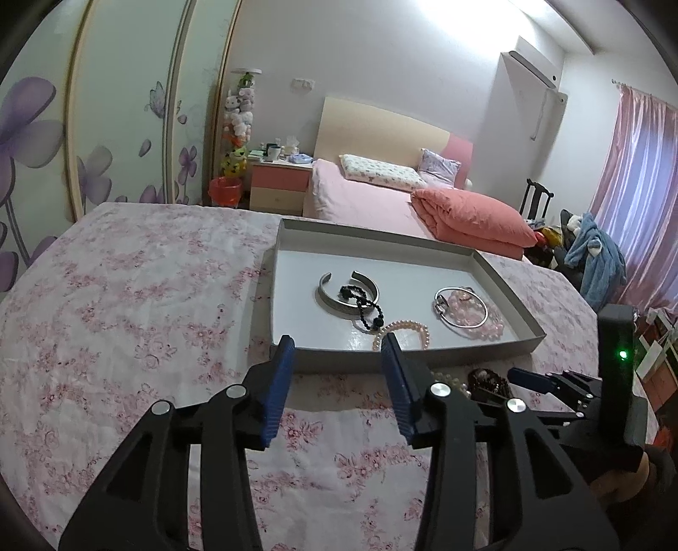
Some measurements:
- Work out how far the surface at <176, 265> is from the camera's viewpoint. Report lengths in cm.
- 26.4 centimetres from the camera.
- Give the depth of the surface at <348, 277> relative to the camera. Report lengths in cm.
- It's roughly 31.7 centimetres from the lens.
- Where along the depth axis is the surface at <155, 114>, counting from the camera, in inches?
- Close to 34.8 inches.
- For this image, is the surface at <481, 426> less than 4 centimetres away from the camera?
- No
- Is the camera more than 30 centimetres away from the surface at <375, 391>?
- No
